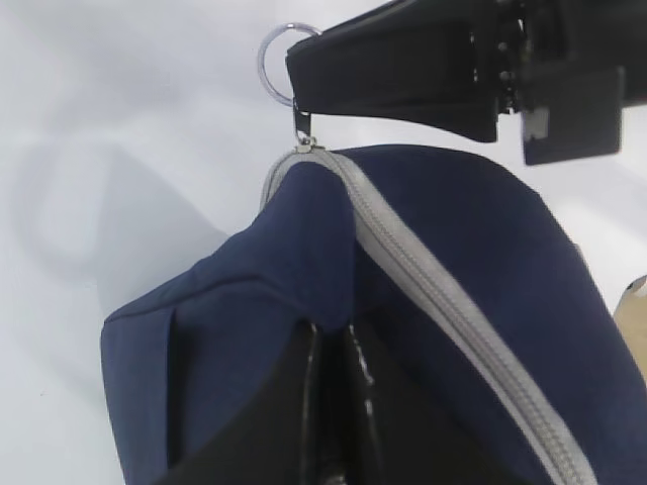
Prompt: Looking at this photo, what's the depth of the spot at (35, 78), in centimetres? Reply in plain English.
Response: About 33.1 cm from the camera.

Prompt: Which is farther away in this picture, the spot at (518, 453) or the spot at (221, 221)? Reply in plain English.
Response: That would be the spot at (221, 221).

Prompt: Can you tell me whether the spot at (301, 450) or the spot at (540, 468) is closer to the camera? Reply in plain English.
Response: That would be the spot at (301, 450).

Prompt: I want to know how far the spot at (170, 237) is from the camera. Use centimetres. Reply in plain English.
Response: It's about 33.0 cm away.

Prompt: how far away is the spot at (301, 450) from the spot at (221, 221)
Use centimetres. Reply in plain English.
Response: About 28.2 cm apart.

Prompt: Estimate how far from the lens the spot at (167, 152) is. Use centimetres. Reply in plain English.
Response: It's about 34.4 cm away.

